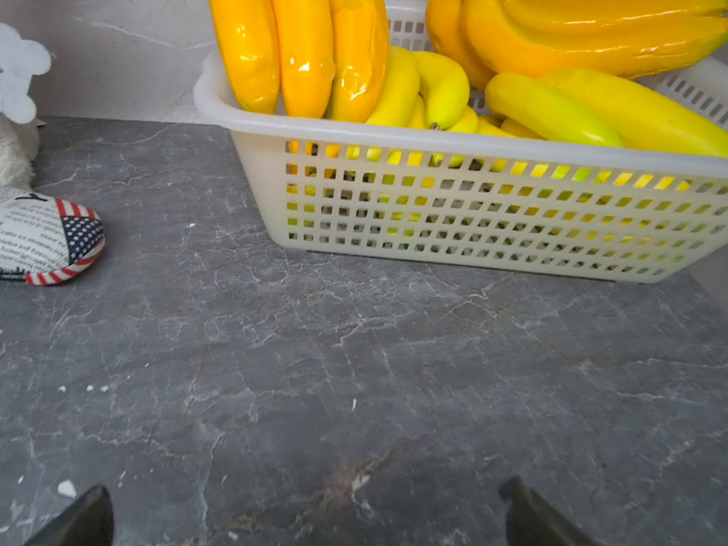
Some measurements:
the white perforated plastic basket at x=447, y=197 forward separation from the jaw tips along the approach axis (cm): 15.4
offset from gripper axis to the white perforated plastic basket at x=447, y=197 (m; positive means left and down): (-0.070, -0.026)
